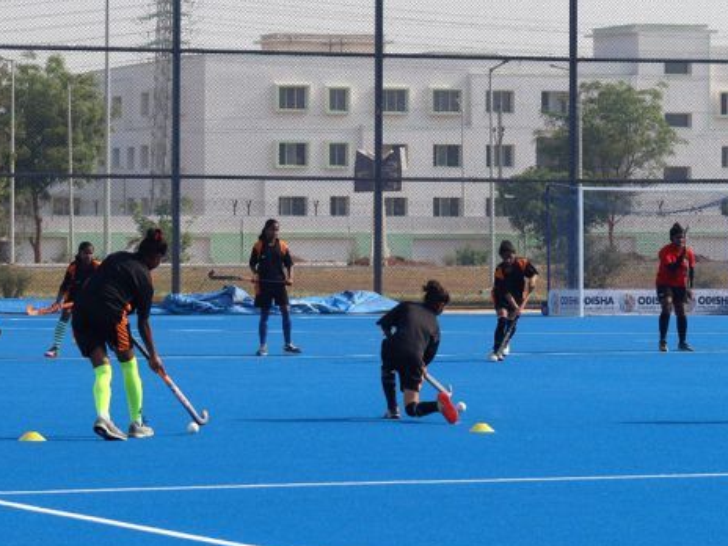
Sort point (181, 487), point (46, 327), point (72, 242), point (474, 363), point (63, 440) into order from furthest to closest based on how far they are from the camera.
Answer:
1. point (72, 242)
2. point (46, 327)
3. point (474, 363)
4. point (63, 440)
5. point (181, 487)

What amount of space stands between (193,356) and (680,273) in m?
6.14

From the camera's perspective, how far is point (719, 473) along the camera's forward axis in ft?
44.3

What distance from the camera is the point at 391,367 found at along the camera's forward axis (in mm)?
16932

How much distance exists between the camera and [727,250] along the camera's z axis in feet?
238

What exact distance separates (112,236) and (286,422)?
5975cm

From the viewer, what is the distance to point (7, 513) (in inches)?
449

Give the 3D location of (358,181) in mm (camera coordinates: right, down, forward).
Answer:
(-93, -1553, 36488)

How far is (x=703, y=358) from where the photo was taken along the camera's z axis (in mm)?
25487

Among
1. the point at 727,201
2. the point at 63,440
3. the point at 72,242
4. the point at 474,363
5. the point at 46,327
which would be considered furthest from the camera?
the point at 72,242

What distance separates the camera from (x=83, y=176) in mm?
36037

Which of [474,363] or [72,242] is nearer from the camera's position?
[474,363]

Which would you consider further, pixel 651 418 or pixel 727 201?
pixel 727 201

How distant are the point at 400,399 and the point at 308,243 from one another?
201 ft

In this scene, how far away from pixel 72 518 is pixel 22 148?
5961 cm

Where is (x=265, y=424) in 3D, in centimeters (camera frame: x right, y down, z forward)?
(-75, 116, 1658)

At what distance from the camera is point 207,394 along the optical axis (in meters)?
19.5

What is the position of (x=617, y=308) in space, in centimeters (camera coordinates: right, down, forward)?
(428, 60, 3652)

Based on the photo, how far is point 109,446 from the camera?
582 inches

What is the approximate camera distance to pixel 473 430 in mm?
16036

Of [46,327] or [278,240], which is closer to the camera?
[278,240]

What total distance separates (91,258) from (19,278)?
51.5 ft

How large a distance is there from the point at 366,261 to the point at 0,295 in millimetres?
40745
